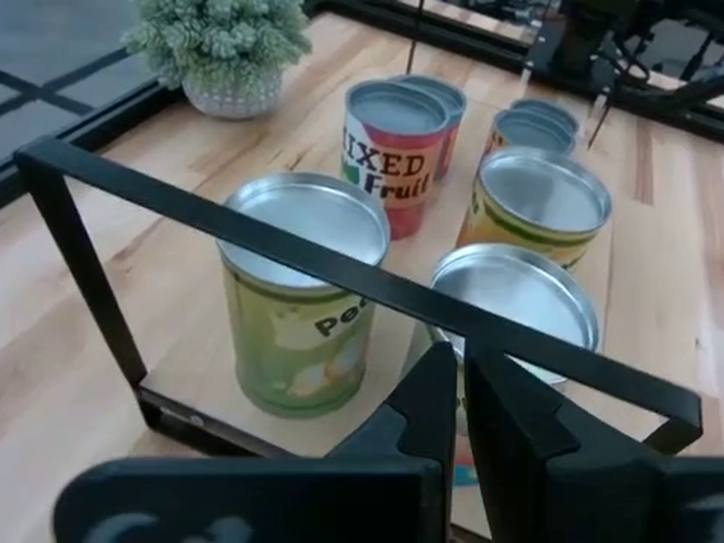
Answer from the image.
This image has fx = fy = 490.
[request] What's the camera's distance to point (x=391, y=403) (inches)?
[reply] 2.9 inches
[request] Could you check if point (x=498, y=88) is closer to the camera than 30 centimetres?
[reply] No
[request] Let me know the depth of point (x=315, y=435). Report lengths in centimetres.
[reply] 24.4 centimetres
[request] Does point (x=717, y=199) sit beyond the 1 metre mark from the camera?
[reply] No
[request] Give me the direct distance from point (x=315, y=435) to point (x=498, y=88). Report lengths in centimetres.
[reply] 54.7 centimetres
